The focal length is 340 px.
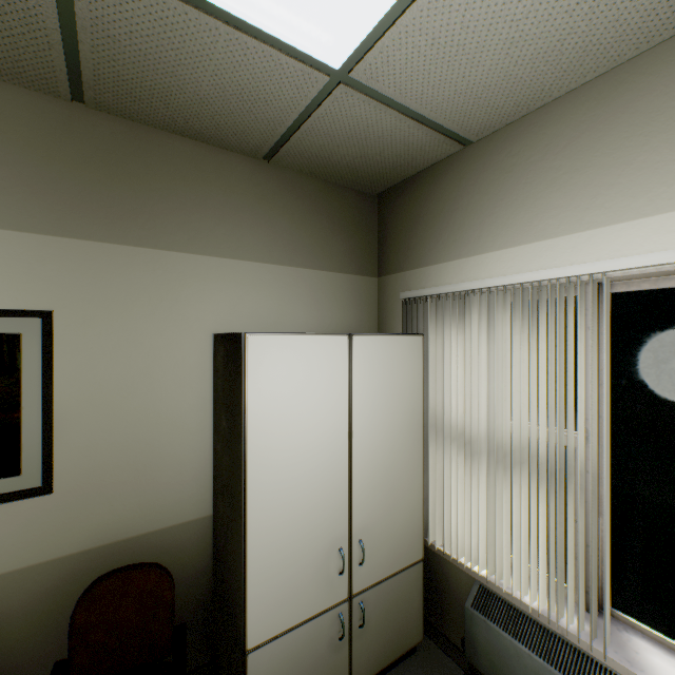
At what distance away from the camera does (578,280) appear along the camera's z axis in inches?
59.0

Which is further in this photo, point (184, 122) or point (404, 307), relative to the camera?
point (404, 307)

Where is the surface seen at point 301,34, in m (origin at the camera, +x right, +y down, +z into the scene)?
(-0.14, -1.19, 1.33)

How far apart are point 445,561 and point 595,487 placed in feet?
3.91

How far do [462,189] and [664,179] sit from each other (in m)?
1.00

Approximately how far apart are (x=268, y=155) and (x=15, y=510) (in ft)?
7.79

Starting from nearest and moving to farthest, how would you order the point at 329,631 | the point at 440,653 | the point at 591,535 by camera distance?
the point at 591,535
the point at 329,631
the point at 440,653

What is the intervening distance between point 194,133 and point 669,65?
2.26m

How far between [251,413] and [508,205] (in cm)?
179

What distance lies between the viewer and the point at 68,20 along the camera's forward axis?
1281 millimetres

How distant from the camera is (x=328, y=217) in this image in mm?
2574

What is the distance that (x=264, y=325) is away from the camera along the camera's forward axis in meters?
2.29

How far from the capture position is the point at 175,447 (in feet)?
6.50

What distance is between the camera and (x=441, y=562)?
2.30m

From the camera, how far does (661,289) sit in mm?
1511

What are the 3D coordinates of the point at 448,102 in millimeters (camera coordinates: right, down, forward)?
(564, -1190, 1712)

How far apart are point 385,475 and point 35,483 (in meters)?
1.80

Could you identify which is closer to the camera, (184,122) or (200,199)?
(184,122)

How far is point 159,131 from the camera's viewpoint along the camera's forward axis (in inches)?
76.2

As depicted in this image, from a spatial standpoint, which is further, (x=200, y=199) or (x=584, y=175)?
(x=200, y=199)

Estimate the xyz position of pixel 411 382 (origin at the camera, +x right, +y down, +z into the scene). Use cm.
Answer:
(48, 29, 217)

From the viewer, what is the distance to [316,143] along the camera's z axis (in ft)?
6.81

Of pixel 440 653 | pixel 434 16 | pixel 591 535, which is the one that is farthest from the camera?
pixel 440 653
